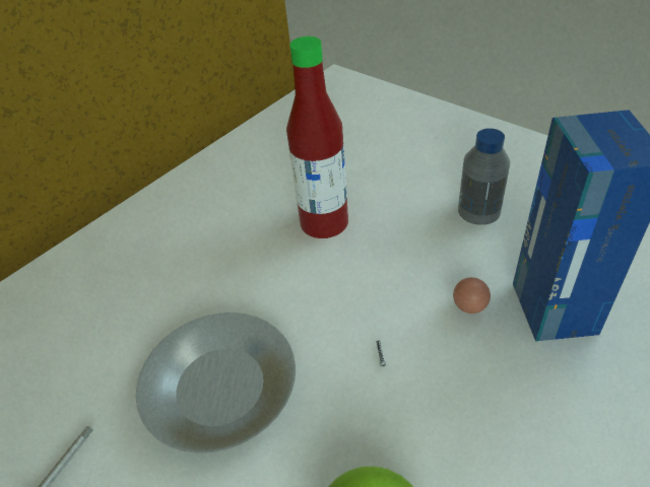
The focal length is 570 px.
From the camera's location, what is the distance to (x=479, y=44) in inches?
106.13

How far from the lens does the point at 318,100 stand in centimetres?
56.8

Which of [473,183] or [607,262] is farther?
[473,183]

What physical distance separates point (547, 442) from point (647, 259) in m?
0.261

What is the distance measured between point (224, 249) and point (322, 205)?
0.435 feet

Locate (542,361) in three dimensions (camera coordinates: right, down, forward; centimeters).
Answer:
(20.7, 11.2, 54.1)

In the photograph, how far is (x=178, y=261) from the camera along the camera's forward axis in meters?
0.673

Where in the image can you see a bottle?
(483, 179)

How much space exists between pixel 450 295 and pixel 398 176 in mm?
211

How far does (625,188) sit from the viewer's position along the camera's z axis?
0.423 metres

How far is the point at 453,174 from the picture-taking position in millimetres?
749

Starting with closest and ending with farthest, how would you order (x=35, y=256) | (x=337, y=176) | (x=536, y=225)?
(x=536, y=225) < (x=337, y=176) < (x=35, y=256)

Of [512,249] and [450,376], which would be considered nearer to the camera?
[450,376]

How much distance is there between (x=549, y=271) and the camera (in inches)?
19.73

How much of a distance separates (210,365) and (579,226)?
1.177 feet

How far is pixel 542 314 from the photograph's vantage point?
0.529m

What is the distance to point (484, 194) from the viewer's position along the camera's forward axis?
2.114 ft

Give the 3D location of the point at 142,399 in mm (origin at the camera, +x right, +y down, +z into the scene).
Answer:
(-167, 143, 523)

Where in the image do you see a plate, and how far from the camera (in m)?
(215, 383), 0.547 m

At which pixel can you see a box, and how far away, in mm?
(583, 223), 446 mm
